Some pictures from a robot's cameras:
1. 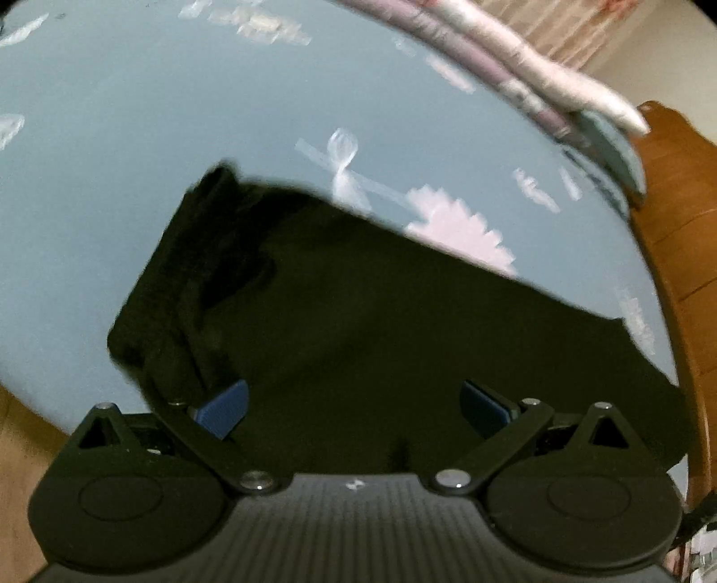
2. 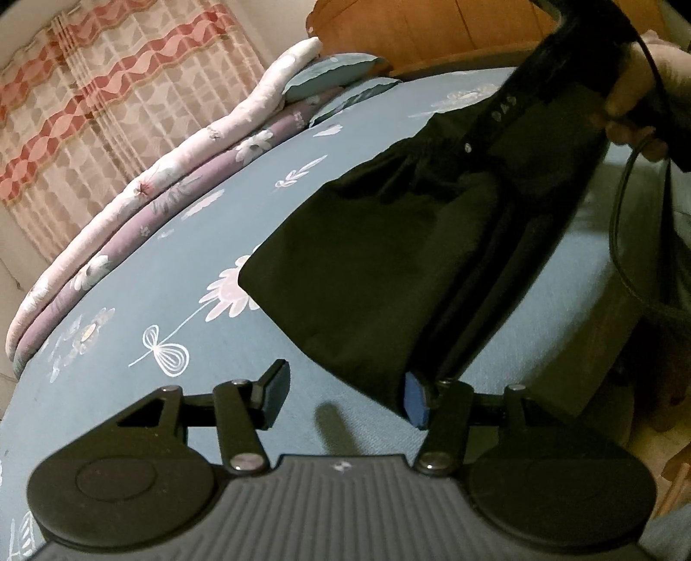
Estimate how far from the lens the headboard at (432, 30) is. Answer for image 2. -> about 78.9 centimeters
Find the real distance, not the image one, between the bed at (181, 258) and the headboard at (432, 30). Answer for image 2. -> about 104.5 centimeters
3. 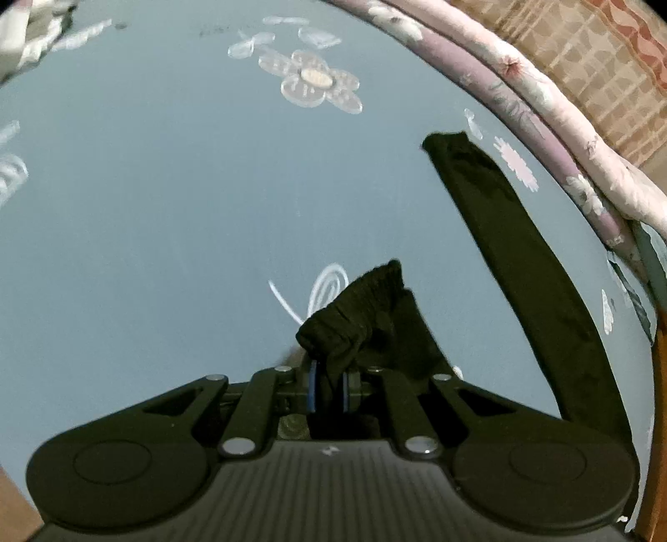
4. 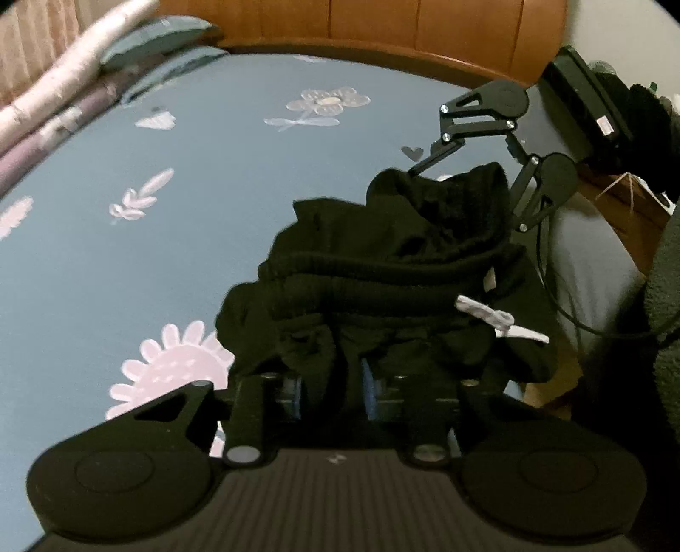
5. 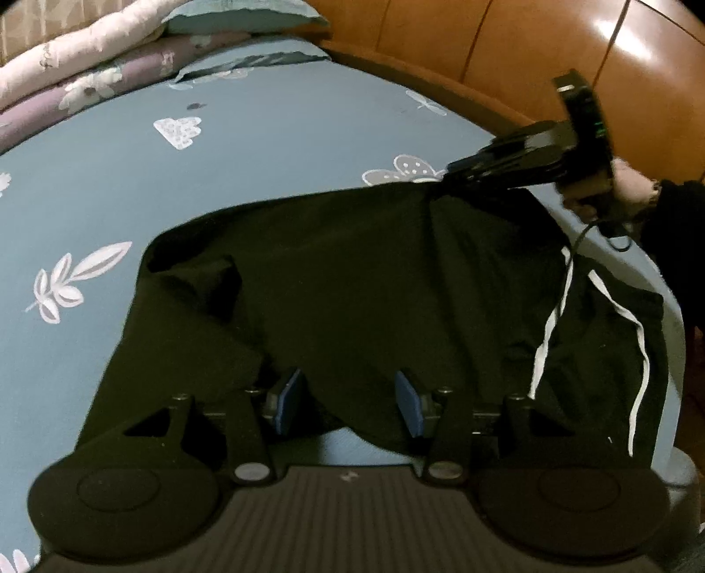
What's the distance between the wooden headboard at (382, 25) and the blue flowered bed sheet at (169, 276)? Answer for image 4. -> about 78.7 centimeters
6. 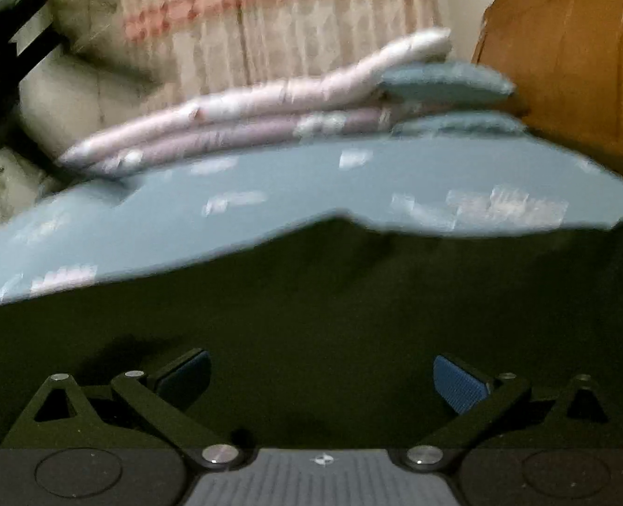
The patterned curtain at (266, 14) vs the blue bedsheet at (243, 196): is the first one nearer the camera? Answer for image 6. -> no
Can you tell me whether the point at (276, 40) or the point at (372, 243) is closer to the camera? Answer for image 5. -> the point at (372, 243)
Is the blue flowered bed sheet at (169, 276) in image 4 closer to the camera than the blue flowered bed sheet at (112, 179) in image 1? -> no
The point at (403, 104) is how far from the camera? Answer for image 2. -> about 70.0 centimeters
